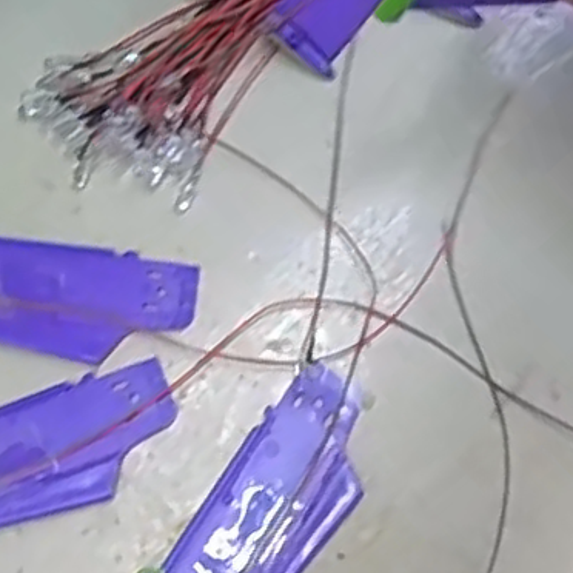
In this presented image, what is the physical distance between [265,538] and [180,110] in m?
0.144

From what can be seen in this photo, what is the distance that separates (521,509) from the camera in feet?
0.943

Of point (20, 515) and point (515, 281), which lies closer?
point (20, 515)

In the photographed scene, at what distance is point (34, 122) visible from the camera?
0.317 meters

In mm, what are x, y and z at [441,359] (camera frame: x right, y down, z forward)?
(50, 24, 301)

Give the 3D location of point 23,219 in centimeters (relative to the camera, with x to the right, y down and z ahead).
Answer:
(-8.8, -2.2, 30.6)

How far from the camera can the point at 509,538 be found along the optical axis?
0.933ft

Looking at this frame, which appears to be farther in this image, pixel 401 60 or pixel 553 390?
pixel 401 60

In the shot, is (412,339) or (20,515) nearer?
(20,515)

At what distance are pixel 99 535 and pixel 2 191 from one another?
0.120 meters

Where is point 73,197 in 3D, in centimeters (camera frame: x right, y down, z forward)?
(-7.2, -3.0, 31.1)

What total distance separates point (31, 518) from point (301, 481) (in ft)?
0.273

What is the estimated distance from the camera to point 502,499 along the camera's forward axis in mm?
288

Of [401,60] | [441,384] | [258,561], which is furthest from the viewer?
[401,60]

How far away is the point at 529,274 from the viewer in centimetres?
31.2

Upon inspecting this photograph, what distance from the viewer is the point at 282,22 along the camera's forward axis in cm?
32.5

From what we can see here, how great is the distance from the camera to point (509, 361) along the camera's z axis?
30.2 centimetres

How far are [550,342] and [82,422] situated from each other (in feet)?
0.503

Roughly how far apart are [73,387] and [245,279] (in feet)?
0.217

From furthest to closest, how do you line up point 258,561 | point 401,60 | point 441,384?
point 401,60
point 441,384
point 258,561

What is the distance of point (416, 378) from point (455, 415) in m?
0.017

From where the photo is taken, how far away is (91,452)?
0.280m

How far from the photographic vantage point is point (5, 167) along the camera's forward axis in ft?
1.028
